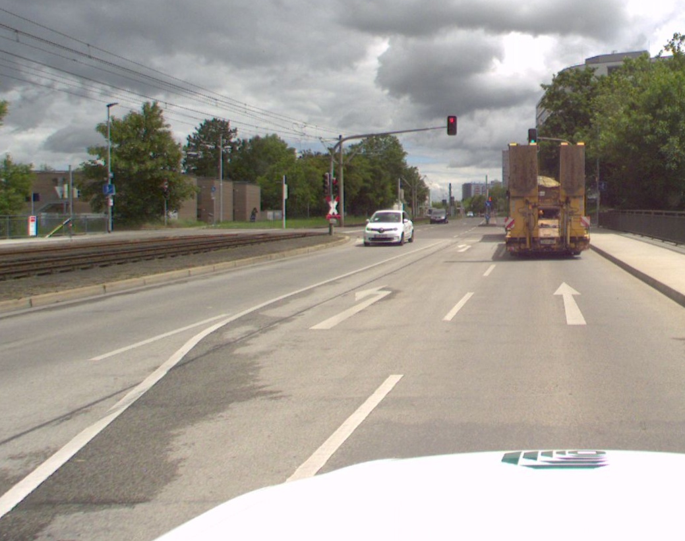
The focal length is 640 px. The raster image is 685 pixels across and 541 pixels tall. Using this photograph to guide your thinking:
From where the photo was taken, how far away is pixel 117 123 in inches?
2076

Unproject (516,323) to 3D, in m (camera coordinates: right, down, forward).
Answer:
(2.33, 0.73, 8.39)

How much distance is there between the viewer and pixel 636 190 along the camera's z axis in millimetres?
33213

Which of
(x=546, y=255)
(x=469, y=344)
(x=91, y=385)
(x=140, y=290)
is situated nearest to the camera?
(x=91, y=385)

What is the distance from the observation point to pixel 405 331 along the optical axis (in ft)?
27.8

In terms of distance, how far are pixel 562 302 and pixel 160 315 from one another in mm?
6131

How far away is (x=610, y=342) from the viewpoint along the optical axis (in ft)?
22.3

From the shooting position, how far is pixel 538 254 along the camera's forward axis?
20.5 m

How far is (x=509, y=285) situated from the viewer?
1263 cm

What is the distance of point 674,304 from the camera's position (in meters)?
8.90

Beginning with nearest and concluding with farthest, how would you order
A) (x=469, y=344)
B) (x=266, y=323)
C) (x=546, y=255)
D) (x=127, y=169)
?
1. (x=469, y=344)
2. (x=266, y=323)
3. (x=546, y=255)
4. (x=127, y=169)

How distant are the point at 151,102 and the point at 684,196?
4001 centimetres

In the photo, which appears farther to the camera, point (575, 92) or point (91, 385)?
point (575, 92)

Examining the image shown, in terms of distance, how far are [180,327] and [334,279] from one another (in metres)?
5.82

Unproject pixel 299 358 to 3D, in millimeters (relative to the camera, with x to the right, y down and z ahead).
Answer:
(-349, 914, 7408)

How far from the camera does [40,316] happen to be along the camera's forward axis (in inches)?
467

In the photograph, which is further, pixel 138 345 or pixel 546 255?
pixel 546 255

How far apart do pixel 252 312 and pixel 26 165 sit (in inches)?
1504

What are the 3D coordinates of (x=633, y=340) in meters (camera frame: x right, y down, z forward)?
(3.28, 0.83, 6.79)

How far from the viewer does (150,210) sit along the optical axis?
54002mm

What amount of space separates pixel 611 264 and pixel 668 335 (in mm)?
9808

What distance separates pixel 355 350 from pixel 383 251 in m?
17.5

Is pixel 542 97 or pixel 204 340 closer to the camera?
pixel 204 340
